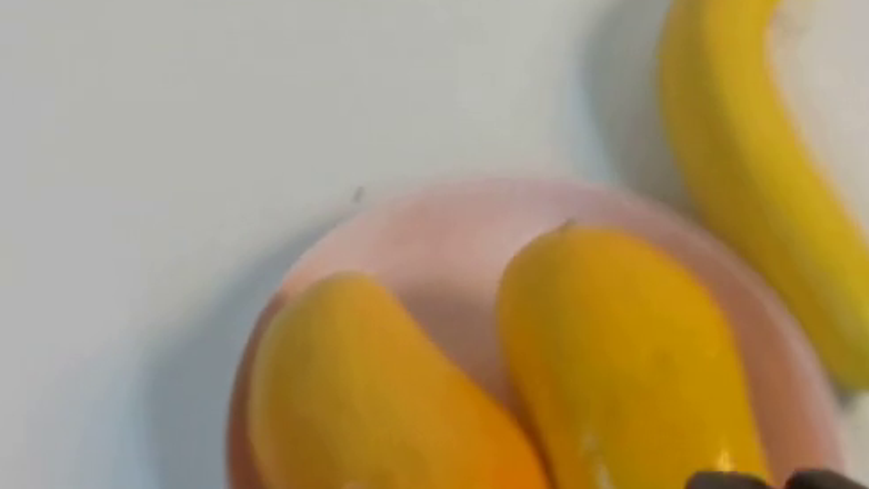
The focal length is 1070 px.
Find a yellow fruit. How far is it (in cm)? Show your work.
Location: (626, 388)
Edges: (542, 449), (744, 377)
Size in pixels = √((744 - 542)² + (449 - 377)²) = 214 px
Real size ≈ 5.8 cm
Depth = focal length × real size / size in pixels = 1070 × 5.8 / 214 = 29.0 cm
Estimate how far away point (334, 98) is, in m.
0.391
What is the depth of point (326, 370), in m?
0.282
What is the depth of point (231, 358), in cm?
34.3
